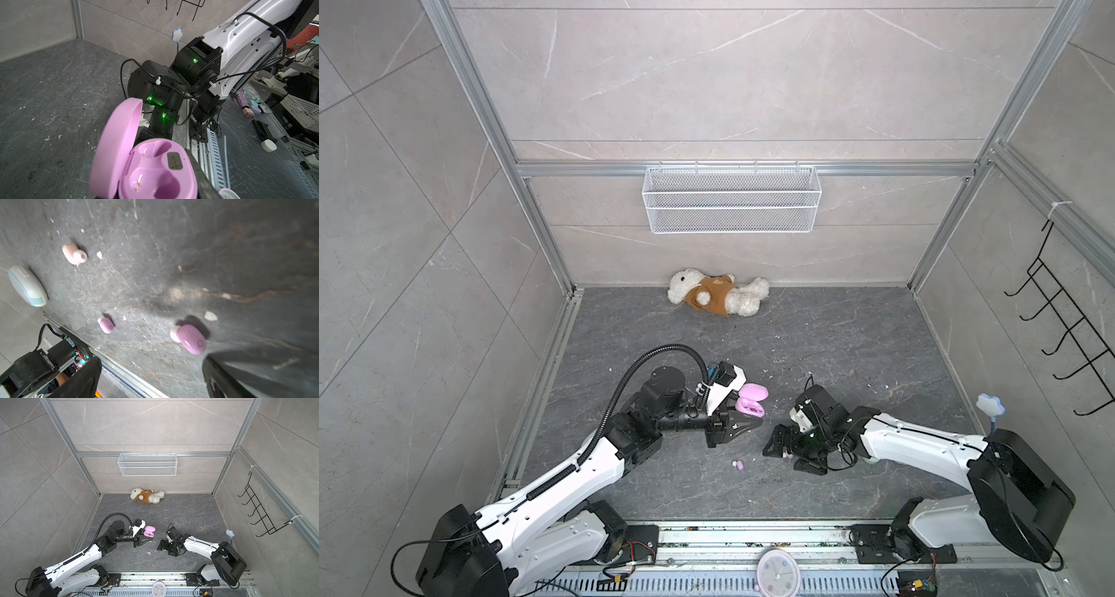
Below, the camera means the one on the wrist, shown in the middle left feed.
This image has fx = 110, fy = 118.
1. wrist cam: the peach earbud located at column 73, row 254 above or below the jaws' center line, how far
About 7.4 cm up.
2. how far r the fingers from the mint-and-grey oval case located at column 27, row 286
Estimated at 36.5 cm.
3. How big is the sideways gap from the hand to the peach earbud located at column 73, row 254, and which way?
8.2 cm to the left to line up with the peach earbud located at column 73, row 254.
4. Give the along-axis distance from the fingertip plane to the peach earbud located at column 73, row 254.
6.5 cm ahead.
